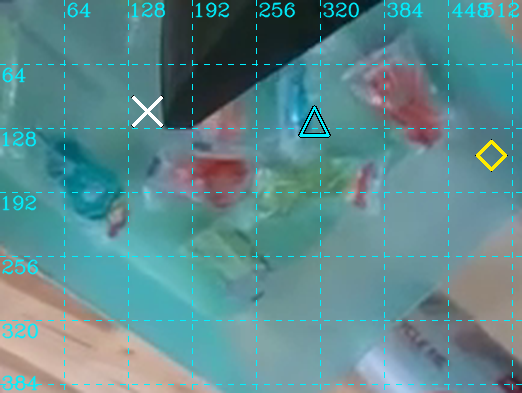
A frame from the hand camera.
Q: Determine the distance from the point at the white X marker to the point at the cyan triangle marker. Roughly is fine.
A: 0.08 m
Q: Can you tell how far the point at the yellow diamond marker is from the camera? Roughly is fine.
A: 0.40 m
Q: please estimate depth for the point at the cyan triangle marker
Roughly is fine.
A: 0.38 m
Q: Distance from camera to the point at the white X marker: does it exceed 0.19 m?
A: Yes
